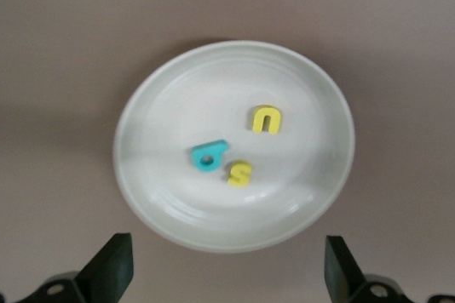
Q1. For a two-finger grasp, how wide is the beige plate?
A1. 196 millimetres

